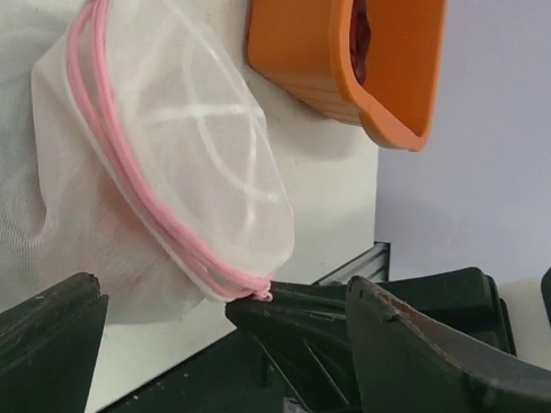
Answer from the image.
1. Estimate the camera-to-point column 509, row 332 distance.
0.233 m
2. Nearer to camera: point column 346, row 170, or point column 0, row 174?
Point column 0, row 174
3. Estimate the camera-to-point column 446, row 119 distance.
0.767 m
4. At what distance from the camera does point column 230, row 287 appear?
0.211 m
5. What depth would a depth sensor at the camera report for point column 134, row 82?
0.181 m
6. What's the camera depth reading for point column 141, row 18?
0.190 m
